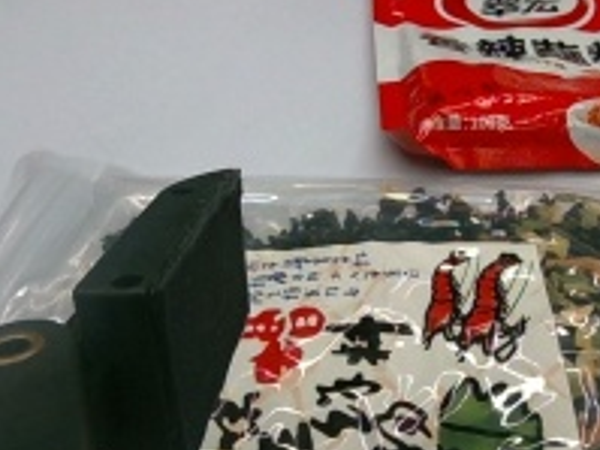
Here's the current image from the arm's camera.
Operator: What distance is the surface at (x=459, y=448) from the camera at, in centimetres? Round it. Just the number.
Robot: 15
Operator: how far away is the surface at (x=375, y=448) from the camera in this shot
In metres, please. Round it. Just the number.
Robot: 0.16
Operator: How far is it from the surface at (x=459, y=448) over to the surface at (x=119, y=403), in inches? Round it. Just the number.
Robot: 4
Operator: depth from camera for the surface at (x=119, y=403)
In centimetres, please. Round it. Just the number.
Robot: 8
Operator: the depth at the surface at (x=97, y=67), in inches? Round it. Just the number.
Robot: 13
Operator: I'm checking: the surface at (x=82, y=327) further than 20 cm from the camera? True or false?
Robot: False
